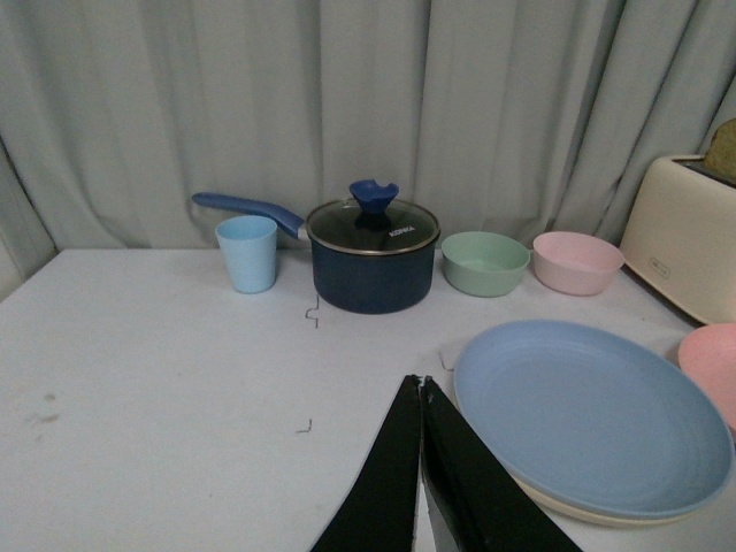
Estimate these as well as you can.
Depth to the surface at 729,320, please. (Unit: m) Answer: 0.521
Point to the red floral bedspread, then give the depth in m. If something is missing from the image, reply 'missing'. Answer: missing
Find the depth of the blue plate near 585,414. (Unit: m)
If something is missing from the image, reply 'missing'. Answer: 0.418
